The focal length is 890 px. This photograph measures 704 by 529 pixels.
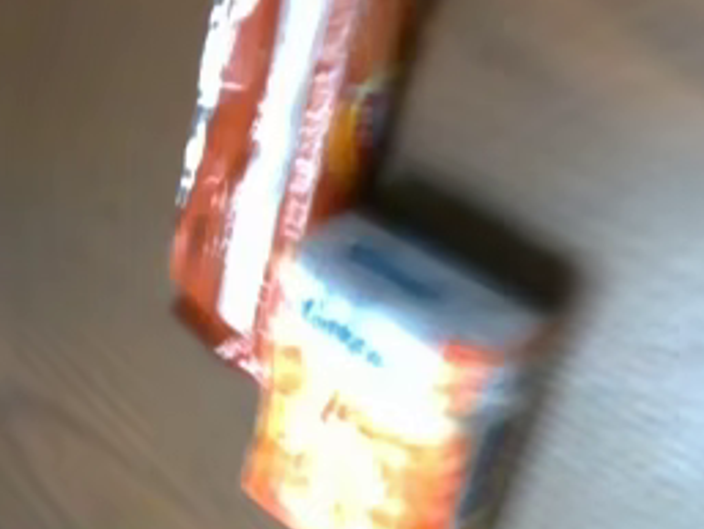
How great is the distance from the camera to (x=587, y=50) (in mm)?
155

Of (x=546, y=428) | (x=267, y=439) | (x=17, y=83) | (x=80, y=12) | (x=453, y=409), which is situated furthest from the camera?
(x=17, y=83)

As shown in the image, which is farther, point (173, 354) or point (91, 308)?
point (91, 308)

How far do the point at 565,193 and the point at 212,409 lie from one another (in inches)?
5.72

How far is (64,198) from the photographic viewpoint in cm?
29.4

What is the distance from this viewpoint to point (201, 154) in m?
0.212

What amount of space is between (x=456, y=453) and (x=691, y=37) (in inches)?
3.45

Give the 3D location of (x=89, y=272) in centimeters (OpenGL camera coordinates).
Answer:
(-8.1, -0.3, -29.7)

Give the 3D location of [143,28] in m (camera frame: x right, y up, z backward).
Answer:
(-0.052, 0.060, -0.241)

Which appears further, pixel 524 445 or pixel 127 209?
pixel 127 209

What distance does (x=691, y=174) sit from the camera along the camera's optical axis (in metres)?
0.147

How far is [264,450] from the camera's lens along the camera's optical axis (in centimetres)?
20.9

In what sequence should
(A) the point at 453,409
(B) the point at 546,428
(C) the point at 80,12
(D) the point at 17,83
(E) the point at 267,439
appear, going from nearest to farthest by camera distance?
(A) the point at 453,409 < (B) the point at 546,428 < (E) the point at 267,439 < (C) the point at 80,12 < (D) the point at 17,83

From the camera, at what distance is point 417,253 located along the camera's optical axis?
188 mm

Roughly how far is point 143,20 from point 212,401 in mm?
108

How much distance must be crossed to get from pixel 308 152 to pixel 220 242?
4.0 cm

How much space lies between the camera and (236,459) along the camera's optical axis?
0.271 m

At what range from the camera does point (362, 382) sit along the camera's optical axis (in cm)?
17.8

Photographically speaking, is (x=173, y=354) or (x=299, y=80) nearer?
(x=299, y=80)

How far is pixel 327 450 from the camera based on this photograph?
19.3cm

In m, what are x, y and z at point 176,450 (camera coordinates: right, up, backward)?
(-0.054, -0.059, -0.293)

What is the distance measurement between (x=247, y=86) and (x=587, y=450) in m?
0.104

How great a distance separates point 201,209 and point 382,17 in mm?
71
